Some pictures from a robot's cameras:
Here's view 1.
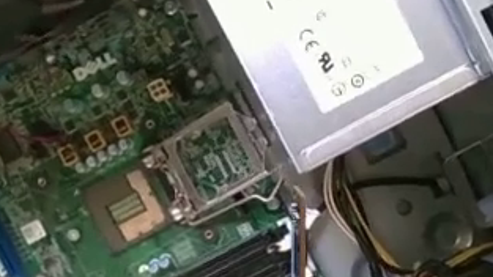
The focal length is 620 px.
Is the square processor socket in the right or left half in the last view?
Left
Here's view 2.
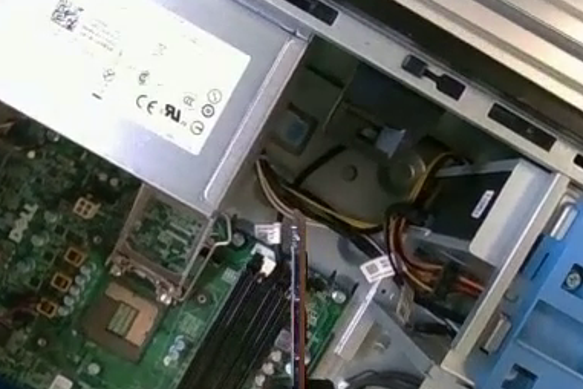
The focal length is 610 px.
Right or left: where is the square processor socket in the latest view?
Left
